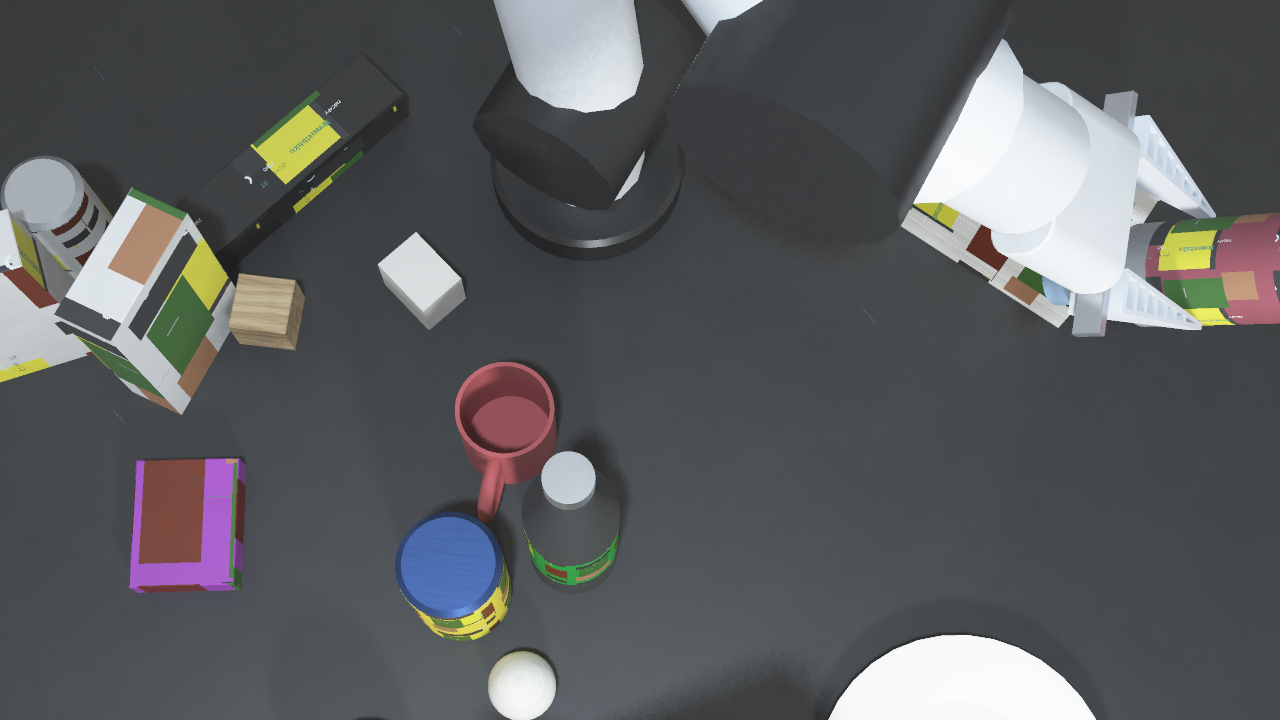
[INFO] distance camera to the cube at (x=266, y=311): 1122 millimeters
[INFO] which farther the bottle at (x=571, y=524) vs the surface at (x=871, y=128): the bottle at (x=571, y=524)
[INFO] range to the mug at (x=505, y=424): 1140 millimeters
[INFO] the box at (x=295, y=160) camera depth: 1155 millimeters
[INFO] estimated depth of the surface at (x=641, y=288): 1176 millimeters
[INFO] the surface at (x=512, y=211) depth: 1156 millimeters
